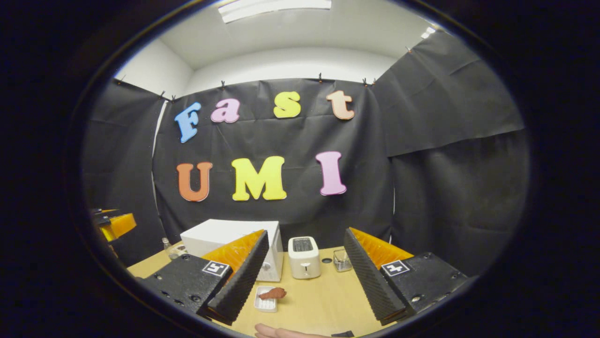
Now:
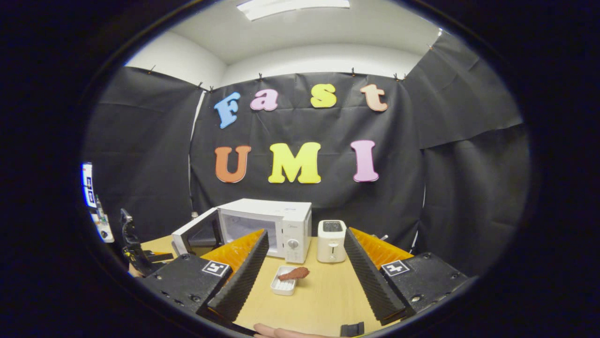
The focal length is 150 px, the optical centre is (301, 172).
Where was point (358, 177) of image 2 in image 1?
[325, 190]
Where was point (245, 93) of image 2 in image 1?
[206, 103]
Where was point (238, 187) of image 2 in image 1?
[204, 206]
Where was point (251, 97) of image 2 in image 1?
[212, 108]
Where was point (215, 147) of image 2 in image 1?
[177, 164]
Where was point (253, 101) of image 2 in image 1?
[214, 112]
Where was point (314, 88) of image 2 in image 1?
[277, 96]
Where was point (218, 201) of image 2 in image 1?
[186, 220]
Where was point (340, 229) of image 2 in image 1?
[310, 246]
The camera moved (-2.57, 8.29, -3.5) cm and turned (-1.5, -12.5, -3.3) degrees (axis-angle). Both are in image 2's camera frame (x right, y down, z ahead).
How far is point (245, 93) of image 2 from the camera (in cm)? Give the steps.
In image 1: (206, 103)
Lens distortion: too large to triangulate
Estimated depth ≈ 104.5 cm
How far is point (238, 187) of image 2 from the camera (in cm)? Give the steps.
In image 1: (204, 206)
Lens distortion: too large to triangulate
Estimated depth ≈ 103.7 cm
